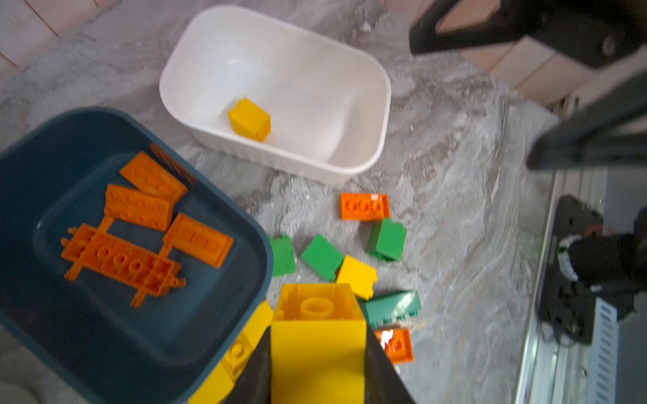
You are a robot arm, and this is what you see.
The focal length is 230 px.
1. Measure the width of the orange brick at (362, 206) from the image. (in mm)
35 millimetres
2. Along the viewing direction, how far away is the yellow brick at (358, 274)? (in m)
0.248 metres
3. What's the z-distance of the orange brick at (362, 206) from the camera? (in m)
0.295 metres
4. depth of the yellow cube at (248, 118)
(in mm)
270 millimetres
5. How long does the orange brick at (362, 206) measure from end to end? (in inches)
2.5 inches
